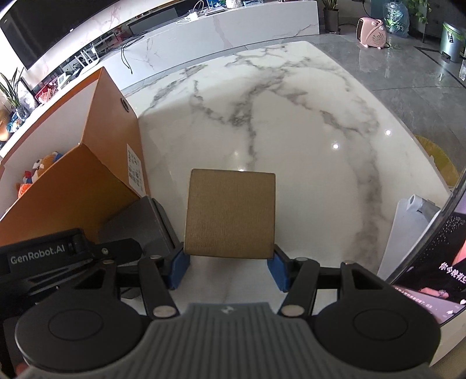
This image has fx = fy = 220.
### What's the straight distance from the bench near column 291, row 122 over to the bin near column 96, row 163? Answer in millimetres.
202 millimetres

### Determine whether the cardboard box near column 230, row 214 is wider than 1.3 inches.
yep

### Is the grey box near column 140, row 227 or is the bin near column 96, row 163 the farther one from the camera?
the grey box

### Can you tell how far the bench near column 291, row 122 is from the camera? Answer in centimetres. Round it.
23 centimetres

